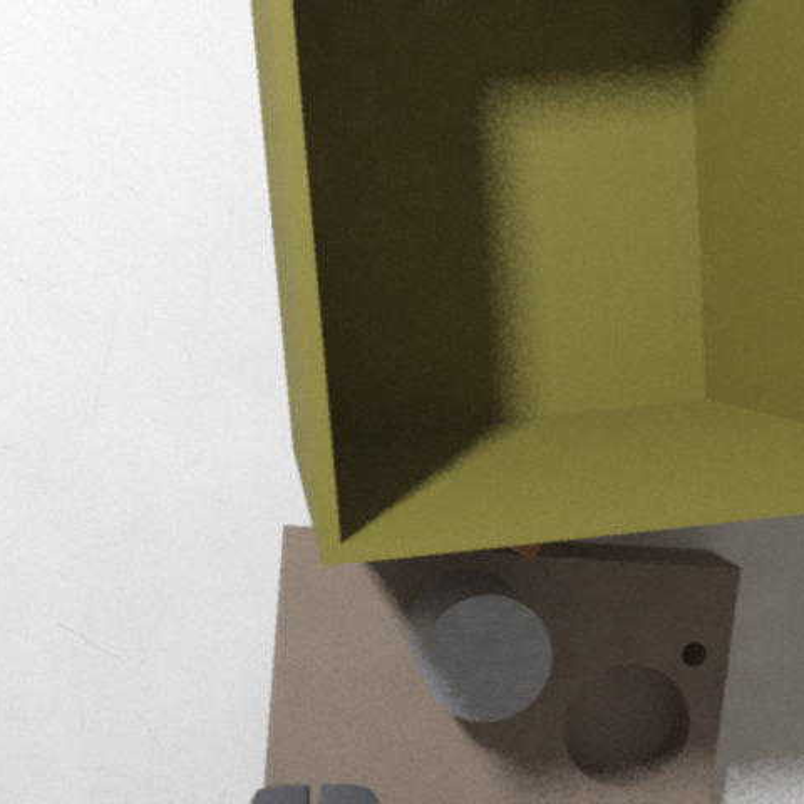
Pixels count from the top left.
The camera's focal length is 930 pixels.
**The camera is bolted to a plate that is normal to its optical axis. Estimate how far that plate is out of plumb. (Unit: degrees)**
79

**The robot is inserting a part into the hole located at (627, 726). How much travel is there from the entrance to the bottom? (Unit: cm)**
1.3

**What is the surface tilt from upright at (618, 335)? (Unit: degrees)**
90

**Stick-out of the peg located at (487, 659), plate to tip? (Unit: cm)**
2.9

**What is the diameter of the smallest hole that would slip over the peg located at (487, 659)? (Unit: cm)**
4.6

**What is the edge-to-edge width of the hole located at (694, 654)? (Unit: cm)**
1.0

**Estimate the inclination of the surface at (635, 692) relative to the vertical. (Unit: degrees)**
90

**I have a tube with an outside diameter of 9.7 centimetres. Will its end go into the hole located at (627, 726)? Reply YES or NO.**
NO.

